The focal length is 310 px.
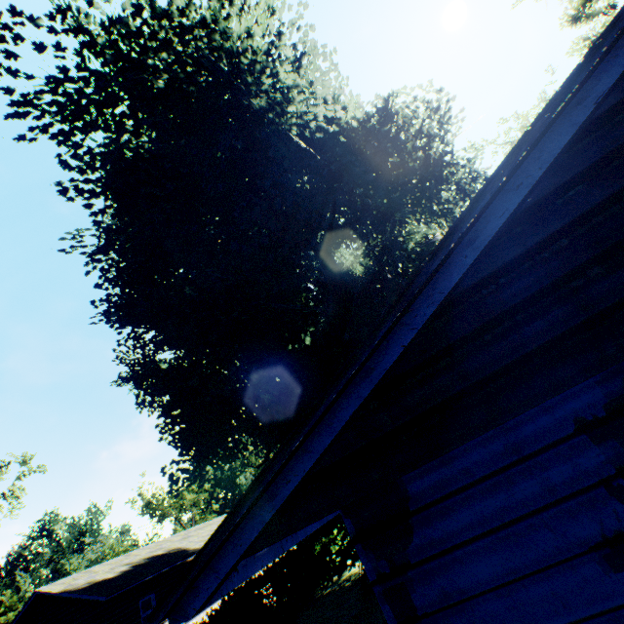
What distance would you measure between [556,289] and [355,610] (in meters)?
14.6

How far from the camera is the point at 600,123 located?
88.0 inches

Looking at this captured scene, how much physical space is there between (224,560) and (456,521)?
1521mm

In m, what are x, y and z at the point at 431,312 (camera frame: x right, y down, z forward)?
(0.72, 0.00, 1.89)

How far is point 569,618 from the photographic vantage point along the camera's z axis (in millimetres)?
1644

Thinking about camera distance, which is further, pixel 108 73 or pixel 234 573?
pixel 108 73

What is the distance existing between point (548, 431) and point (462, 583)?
3.45ft

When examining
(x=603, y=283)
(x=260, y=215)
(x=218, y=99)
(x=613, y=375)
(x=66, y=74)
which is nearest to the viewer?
(x=613, y=375)

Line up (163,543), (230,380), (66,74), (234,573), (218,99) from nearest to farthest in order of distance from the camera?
(234,573), (218,99), (66,74), (230,380), (163,543)

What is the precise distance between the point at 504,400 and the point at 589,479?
552mm

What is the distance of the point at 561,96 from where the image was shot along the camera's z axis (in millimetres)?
1814

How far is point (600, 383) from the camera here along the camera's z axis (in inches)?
72.7

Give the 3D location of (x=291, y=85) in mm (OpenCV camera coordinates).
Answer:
(-576, -6227, 8570)

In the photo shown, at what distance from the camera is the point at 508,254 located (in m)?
2.27

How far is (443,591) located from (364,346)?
1569 millimetres

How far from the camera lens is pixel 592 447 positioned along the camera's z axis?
5.86 ft

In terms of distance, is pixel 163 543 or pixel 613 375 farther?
pixel 163 543

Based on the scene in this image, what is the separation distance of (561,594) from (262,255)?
11.4m

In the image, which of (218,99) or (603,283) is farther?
(218,99)

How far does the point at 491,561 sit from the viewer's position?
185 cm

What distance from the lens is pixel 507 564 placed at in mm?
1812

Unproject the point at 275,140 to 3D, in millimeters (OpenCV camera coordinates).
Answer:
(-1343, -6286, 11461)

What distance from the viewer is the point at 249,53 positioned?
37.0ft
